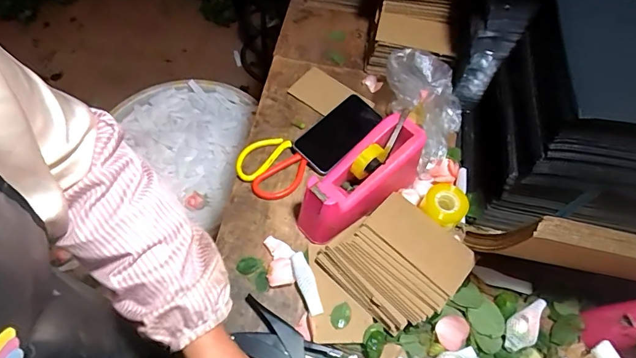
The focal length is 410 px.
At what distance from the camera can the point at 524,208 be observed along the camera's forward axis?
0.588 meters

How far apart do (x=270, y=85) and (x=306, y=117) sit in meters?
0.094

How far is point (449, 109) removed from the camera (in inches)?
28.42

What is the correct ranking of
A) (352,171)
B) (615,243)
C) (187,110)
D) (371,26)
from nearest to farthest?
(615,243) → (352,171) → (371,26) → (187,110)

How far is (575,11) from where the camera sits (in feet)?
1.971

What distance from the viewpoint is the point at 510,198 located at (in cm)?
56.9

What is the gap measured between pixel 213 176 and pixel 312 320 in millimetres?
688

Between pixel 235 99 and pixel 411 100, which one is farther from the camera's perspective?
pixel 235 99

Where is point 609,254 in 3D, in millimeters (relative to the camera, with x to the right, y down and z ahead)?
(295, 76, 431)

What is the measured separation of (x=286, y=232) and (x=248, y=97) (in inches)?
28.88

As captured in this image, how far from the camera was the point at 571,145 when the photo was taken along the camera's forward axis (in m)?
0.464

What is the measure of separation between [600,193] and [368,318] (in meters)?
0.329

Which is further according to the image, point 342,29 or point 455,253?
point 342,29

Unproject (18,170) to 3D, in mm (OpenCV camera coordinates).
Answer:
(-208, -6, 277)

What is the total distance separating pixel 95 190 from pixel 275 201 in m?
0.306

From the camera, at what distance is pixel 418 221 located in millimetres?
597

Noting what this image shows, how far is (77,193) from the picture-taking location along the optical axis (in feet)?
1.144

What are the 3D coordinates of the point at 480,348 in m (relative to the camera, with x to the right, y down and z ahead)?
(0.206, 0.216, 0.536)

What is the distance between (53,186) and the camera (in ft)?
1.029

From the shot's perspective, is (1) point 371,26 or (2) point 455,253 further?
(1) point 371,26

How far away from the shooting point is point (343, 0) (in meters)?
0.828

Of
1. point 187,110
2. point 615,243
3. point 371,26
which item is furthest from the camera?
point 187,110

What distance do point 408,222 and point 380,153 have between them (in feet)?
0.357
